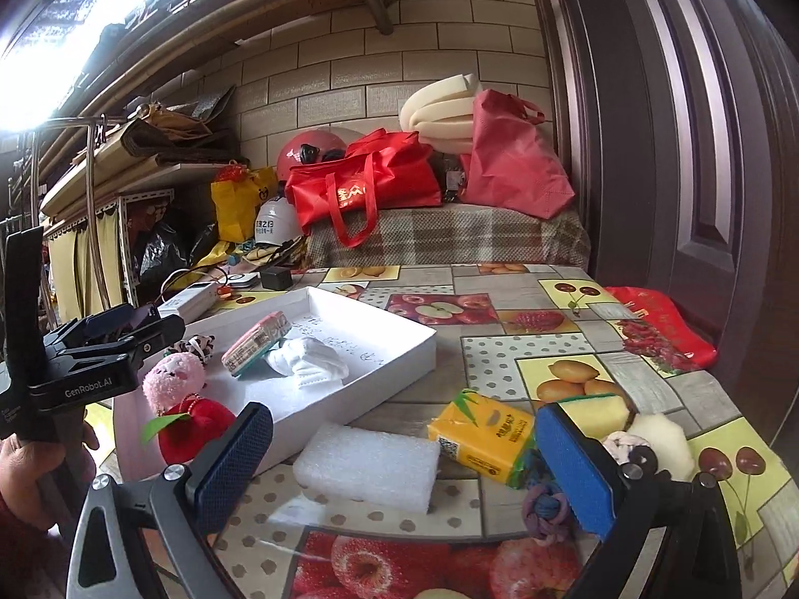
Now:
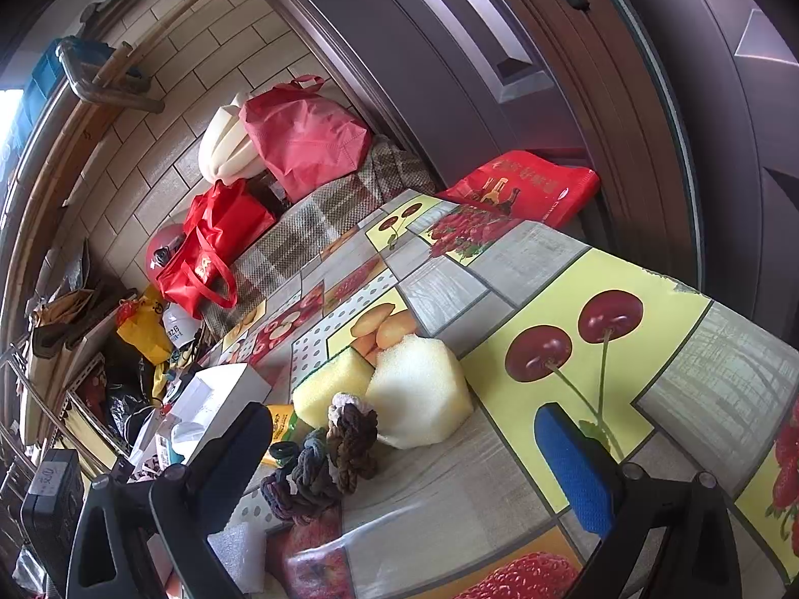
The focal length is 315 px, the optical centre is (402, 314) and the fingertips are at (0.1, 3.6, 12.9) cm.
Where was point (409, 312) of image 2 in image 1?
[617, 387]
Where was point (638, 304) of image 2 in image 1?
[763, 462]
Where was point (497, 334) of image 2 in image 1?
[692, 441]
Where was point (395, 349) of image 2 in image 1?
[644, 417]
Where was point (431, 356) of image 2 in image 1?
[679, 437]
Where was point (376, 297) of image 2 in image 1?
[573, 352]
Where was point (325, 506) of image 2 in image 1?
[571, 531]
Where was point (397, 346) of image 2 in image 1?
[645, 416]
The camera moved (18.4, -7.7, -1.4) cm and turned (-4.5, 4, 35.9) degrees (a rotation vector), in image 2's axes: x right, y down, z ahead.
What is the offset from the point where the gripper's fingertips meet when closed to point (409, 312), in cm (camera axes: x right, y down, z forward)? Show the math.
Same point in image 1: (617, 387)
Lens distortion: too large to triangulate
Depth by eye ≈ 27.9 cm
Right of the camera = (x − centre x) × depth / focal length = (409 − 402) × 27.9 / 315 = 0.6 cm
Down from the camera = (y − centre y) × depth / focal length = (312 − 314) × 27.9 / 315 = -0.2 cm
From the fingertips = (right, down, depth) − fingertips = (0.6, -0.2, 27.9) − (0.1, 3.6, 12.9) = (0.5, -3.8, 15.0) cm
Would closing now pinch that exact spot? no
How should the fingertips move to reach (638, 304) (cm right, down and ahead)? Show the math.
Same point in image 1: (763, 462)
Lens distortion: too large to triangulate
Depth by eye ≈ 13.4 cm
Right of the camera ≈ 12.6 cm
Down from the camera ≈ -0.5 cm
From the fingertips = (right, down, depth) − fingertips = (12.6, -0.5, 13.4) − (0.1, 3.6, 12.9) = (12.5, -4.1, 0.5) cm
Would closing now pinch that exact spot? no
